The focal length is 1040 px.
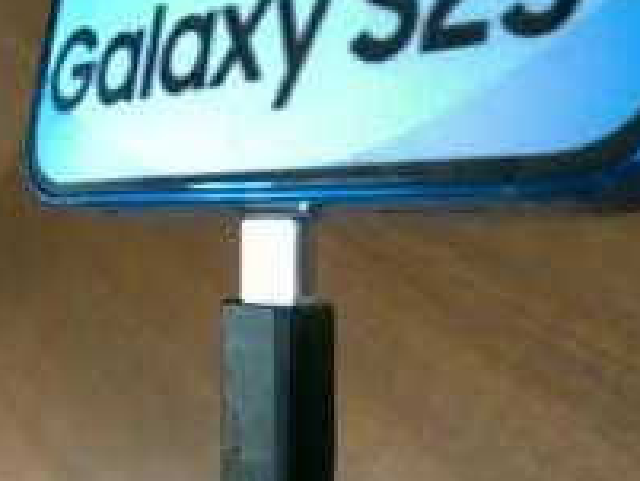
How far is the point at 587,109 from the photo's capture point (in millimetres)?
61

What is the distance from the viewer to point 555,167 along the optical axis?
0.062m

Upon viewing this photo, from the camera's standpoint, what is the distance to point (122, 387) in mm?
609

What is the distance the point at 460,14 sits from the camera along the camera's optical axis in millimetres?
70

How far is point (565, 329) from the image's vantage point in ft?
1.398

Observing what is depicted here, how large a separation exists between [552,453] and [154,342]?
10.79 inches

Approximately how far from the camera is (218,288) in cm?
58.7

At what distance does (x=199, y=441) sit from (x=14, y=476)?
0.557 feet

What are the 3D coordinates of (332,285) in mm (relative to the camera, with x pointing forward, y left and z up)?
(527, -6, -23)

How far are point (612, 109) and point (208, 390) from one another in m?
0.511

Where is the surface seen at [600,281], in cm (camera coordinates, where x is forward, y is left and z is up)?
(42.5, -11.4, -1.7)

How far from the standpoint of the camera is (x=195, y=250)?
24.26 inches

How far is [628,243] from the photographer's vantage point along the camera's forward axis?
16.70 inches

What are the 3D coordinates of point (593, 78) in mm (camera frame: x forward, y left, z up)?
(61, -16, 10)

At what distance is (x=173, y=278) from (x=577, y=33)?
566 mm

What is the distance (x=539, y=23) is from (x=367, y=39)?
14mm

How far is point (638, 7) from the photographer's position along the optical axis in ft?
0.201
